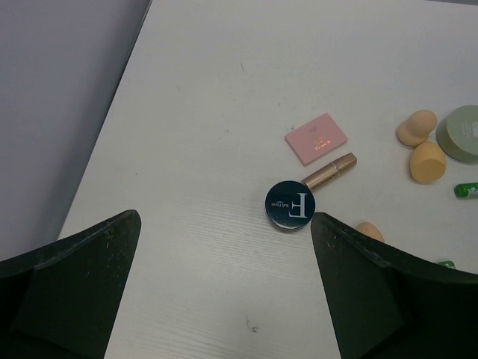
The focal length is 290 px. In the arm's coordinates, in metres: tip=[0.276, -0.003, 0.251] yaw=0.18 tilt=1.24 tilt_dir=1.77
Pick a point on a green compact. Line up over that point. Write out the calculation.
Green compact: pixel (457, 132)
Where the gripper would land: (240, 262)
Offset right in the picture ~ 0.287 m
Offset up in the picture ~ 0.161 m
Picture right, in the arm's axes = (cos(yaw), sin(yaw)) = (cos(0.18), sin(0.18)) = (0.984, 0.179)
Picture up, in the arm's axes = (-sin(yaw), cos(yaw)) = (-0.179, 0.984)
Move = offset right * picture right + offset up * picture up = 0.287 * (0.984, 0.179) + 0.161 * (-0.179, 0.984) = (0.254, 0.210) m
Goal = tip + move = (0.276, -0.003) + (0.254, 0.210) = (0.530, 0.207) m
Distance to move = sqrt(0.254**2 + 0.210**2) = 0.330 m
Lined up before moving (within 0.02 m)? 0.330 >= 0.02, so no
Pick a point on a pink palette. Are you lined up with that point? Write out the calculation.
Pink palette: pixel (319, 136)
Where the gripper would land: (240, 262)
Offset right in the picture ~ 0.111 m
Offset up in the picture ~ 0.171 m
Picture right, in the arm's axes = (cos(yaw), sin(yaw)) = (cos(0.18), sin(0.18)) = (0.984, 0.179)
Picture up, in the arm's axes = (-sin(yaw), cos(yaw)) = (-0.179, 0.984)
Move = offset right * picture right + offset up * picture up = 0.111 * (0.984, 0.179) + 0.171 * (-0.179, 0.984) = (0.079, 0.188) m
Goal = tip + move = (0.276, -0.003) + (0.079, 0.188) = (0.355, 0.185) m
Distance to move = sqrt(0.079**2 + 0.188**2) = 0.204 m
Lined up (within 0.02 m)? 0.204 >= 0.02, so no
